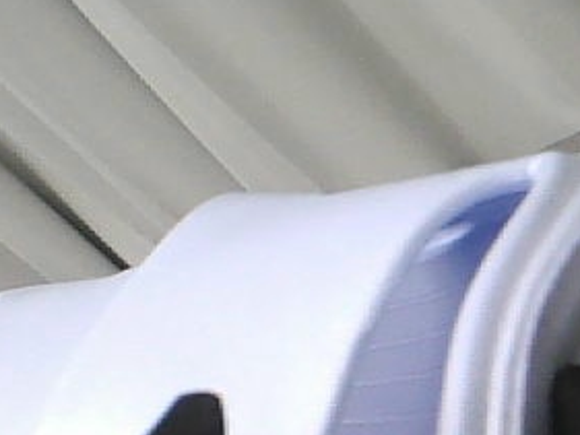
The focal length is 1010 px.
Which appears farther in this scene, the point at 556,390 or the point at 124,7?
the point at 124,7

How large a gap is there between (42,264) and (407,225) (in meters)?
0.912

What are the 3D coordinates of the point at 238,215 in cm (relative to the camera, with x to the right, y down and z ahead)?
(-1.1, 0.0, 22.6)

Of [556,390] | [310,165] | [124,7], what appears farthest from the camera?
[310,165]

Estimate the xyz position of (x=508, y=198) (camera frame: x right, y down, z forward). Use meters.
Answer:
(0.035, -0.003, 0.158)

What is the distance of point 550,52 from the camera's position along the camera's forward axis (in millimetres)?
615

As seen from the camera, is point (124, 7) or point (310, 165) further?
point (310, 165)

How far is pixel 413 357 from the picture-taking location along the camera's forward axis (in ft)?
0.519

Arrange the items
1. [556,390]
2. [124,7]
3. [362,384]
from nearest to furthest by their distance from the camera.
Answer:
[556,390] < [362,384] < [124,7]

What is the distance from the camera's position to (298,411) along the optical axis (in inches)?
6.03

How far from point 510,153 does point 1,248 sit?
22.50 inches

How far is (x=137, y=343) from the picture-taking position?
0.207m

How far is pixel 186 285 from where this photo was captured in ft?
0.690

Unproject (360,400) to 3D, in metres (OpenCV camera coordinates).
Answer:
(0.011, 0.028, 0.157)

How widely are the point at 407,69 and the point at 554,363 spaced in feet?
2.010

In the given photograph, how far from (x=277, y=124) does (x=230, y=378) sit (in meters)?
0.590

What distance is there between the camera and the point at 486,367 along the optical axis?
4.50 inches

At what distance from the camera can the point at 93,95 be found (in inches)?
32.96

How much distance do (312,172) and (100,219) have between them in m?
0.278

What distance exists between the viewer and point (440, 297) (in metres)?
0.161

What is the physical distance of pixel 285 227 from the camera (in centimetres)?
20.1

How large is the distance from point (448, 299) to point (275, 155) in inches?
24.52
